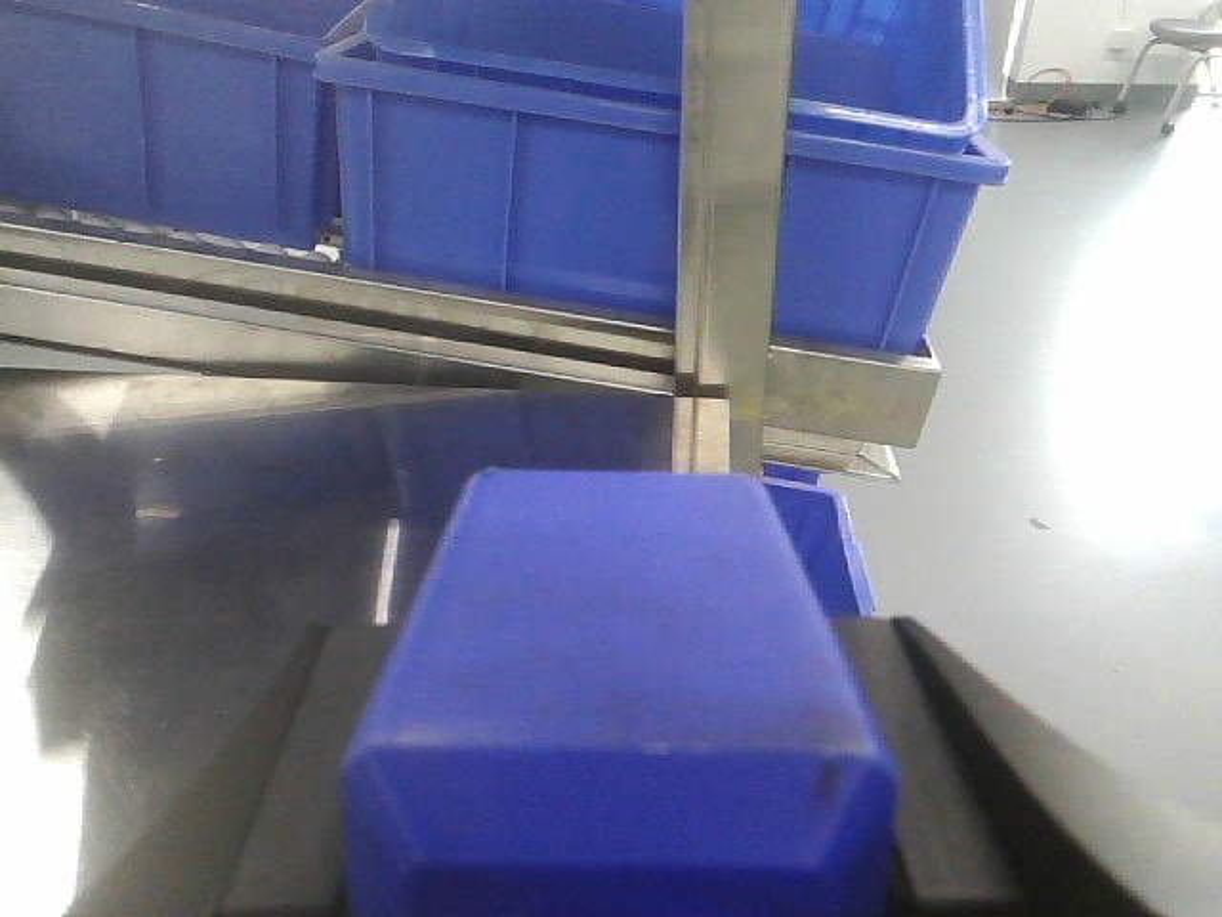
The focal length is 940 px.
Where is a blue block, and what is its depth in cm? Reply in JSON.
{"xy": [617, 725], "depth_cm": 7.1}
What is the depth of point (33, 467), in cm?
57.7
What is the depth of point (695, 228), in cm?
62.3
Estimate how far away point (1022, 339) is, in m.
2.616
